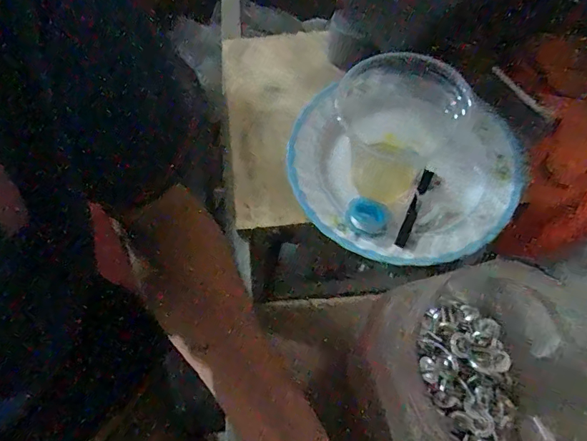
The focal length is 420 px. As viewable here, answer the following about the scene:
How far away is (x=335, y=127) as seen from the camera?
0.50 m

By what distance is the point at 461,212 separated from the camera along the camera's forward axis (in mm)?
459

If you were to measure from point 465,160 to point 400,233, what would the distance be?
0.12 metres

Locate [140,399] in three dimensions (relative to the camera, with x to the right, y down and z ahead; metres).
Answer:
(-0.162, 0.188, 0.446)

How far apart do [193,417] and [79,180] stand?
0.897 ft

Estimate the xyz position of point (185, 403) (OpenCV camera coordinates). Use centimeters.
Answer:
(-11.5, 19.3, 45.2)

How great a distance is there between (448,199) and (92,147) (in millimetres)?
362

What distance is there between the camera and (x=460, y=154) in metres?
0.49

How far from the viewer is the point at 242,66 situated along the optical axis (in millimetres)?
584

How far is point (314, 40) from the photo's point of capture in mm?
589

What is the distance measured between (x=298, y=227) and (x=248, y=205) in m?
0.07

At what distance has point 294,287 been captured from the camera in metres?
0.44

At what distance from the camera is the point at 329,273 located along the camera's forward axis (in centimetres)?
43.7

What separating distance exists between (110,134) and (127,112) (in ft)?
0.08

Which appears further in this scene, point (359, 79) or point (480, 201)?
point (359, 79)

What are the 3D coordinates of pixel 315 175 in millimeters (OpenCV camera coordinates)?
(25, -52, 482)

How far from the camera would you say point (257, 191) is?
48.8cm

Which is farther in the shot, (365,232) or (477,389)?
(365,232)

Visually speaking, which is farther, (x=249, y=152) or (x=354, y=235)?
(x=249, y=152)

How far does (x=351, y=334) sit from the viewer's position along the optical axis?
40.0 cm

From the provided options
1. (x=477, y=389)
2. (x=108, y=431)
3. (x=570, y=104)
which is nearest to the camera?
(x=477, y=389)

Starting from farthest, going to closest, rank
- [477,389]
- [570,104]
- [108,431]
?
[570,104]
[108,431]
[477,389]

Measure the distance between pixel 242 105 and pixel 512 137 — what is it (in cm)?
32.8
